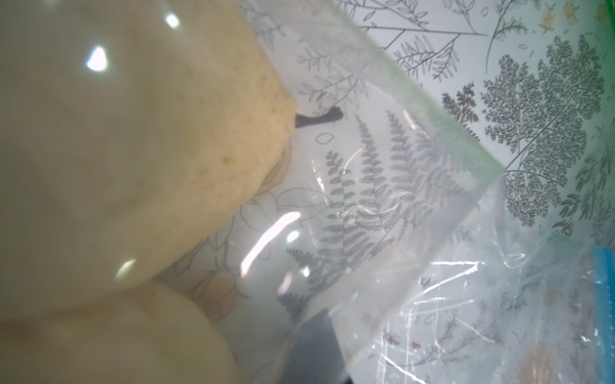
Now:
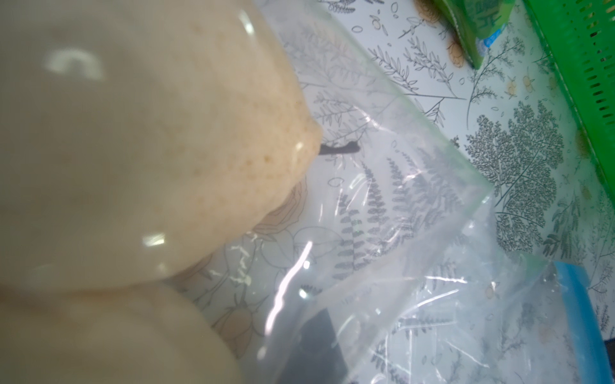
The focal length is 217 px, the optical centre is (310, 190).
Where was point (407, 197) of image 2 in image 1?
[407, 154]
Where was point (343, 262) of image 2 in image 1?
[333, 225]
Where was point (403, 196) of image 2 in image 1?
[403, 154]
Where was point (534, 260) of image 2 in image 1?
[548, 222]
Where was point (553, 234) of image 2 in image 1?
[575, 193]
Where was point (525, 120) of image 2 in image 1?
[559, 60]
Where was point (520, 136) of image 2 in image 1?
[551, 80]
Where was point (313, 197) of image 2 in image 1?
[298, 156]
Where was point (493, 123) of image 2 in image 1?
[519, 65]
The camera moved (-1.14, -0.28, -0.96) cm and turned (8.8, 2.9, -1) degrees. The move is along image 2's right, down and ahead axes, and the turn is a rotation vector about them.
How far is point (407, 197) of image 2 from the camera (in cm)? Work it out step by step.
In image 1: (407, 154)
Lens distortion: small
Without the rotation = (407, 154) rotated by (-8.8, -2.9, 1) degrees = (393, 190)
Shift in x = 393 − 407 = -14 px
Pixels from centre = 393 − 310 = 83 px
Depth = (focal length × move right − pixels from centre × move ahead) / shift = (217 × (-1.14) − 83 × (-0.96)) / (-14) = (-247.38 − (-79.68)) / (-14) = -167.7 / (-14) = 12.0 cm
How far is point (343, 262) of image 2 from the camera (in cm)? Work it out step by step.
In image 1: (333, 225)
Lens distortion: small
Without the rotation = (333, 225) rotated by (-8.8, -2.9, 1) degrees = (322, 260)
Shift in x = 322 − 343 = -21 px
Pixels from centre = 322 − 310 = 12 px
Depth = (focal length × move right − pixels from centre × move ahead) / shift = (217 × (-1.14) − 12 × (-0.96)) / (-21) = (-247.38 − (-11.52)) / (-21) = -235.86 / (-21) = 11.2 cm
